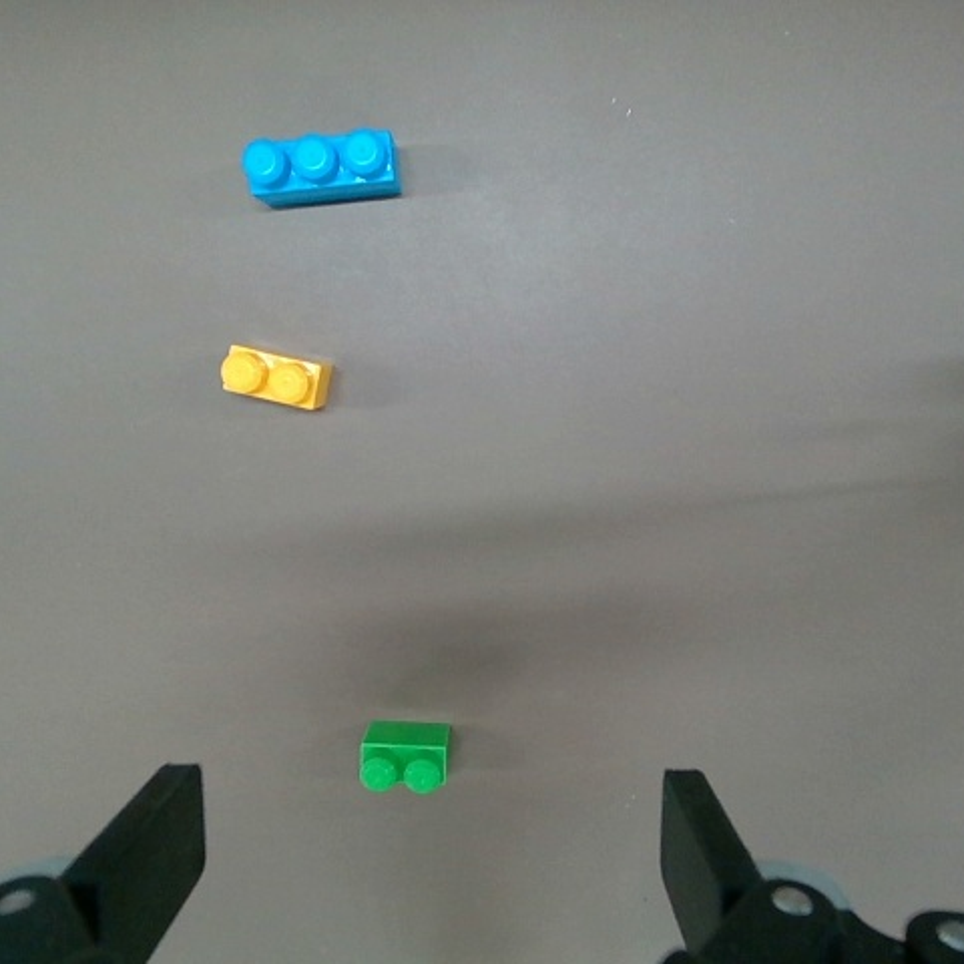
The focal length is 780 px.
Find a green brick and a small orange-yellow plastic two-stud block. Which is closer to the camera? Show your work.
Green brick: pixel (406, 754), depth ≈ 56.4 cm
Small orange-yellow plastic two-stud block: pixel (286, 380), depth ≈ 51.2 cm
Comparison: 51.2 < 56.4
Closer: small orange-yellow plastic two-stud block
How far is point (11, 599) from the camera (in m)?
0.587
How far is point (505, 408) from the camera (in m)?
0.556
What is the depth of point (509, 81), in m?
0.520
